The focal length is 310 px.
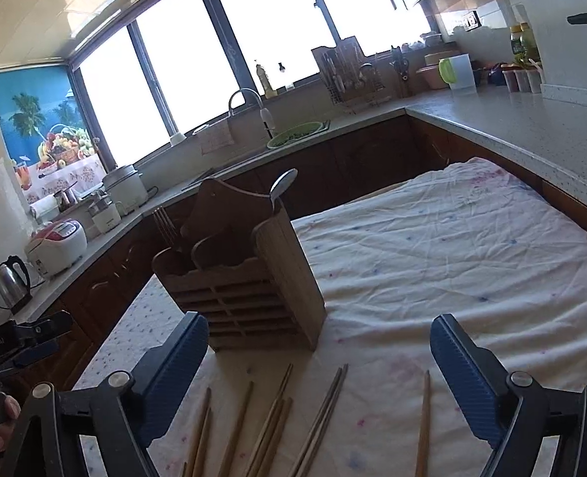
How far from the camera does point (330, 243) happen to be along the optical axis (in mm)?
454

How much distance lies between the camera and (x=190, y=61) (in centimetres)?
166.2

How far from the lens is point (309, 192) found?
136.8cm

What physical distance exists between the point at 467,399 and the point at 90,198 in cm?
193.3

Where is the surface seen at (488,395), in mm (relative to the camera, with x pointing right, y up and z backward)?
(49, -41, -60)

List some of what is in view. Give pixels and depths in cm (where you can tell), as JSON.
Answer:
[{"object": "fork", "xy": [164, 225]}, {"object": "spoon", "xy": [283, 183]}, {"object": "table", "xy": [511, 278], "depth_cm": 23.6}]

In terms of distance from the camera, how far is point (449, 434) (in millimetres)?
152

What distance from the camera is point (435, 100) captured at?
961 millimetres

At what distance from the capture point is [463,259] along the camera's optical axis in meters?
0.292

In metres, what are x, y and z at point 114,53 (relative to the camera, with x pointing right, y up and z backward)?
(-1.339, 1.319, -1.653)

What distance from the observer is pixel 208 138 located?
1.769 m

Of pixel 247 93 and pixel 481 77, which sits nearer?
pixel 481 77

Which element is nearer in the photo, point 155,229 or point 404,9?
point 404,9

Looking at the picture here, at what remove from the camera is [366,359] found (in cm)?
24.3

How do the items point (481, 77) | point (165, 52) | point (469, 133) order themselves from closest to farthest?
point (469, 133) → point (481, 77) → point (165, 52)

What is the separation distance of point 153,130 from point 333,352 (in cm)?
214.0

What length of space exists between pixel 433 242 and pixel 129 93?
88.67 inches

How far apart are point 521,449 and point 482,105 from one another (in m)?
0.876
